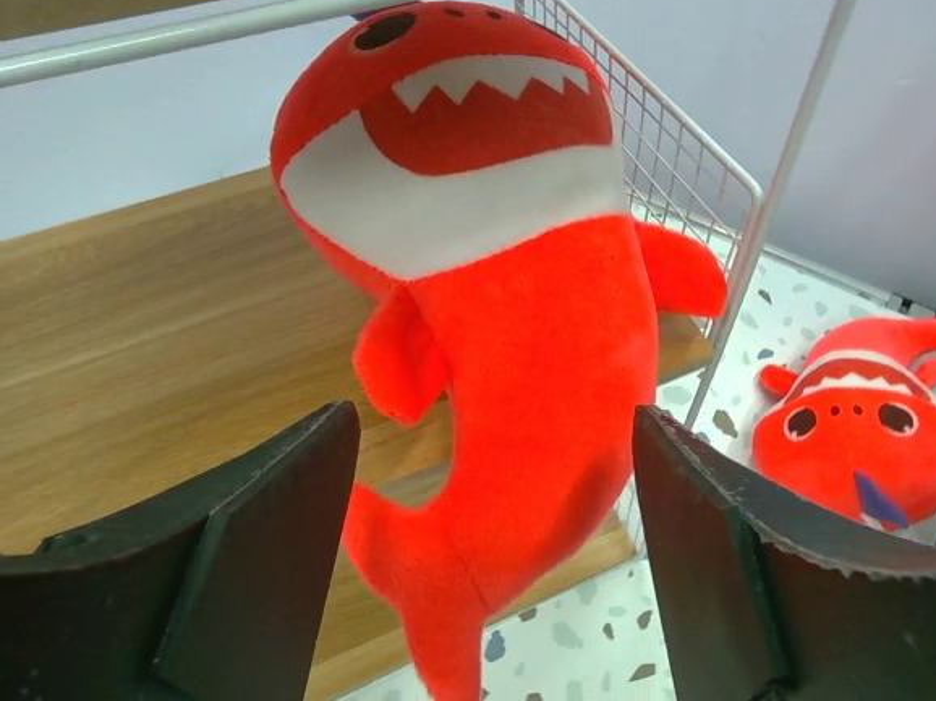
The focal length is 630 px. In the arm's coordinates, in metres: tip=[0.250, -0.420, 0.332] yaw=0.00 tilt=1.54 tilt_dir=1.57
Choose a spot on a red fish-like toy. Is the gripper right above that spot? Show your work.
Red fish-like toy: pixel (447, 151)
Going straight down, the gripper lands at: (500, 461)
Gap right in the image ≈ -0.013 m
Gap up in the image ≈ 0.069 m
Image right, in the arm's axes = (cos(yaw), sin(yaw)) = (cos(0.00), sin(0.00)) = (1.000, 0.000)
Image up, in the arm's axes = (-sin(yaw), cos(yaw)) = (0.000, 1.000)
Move = gap right × image right + gap up × image up = -0.013 × (1.000, 0.000) + 0.069 × (0.000, 1.000) = (-0.013, 0.069) m
Target = tip + move = (0.250, -0.420) + (-0.013, 0.069) = (0.237, -0.351) m
Length of the move = √((-0.013)² + 0.069²) = 0.070 m
Lined up (within 0.02 m)? 0.070 ≥ 0.02, so no
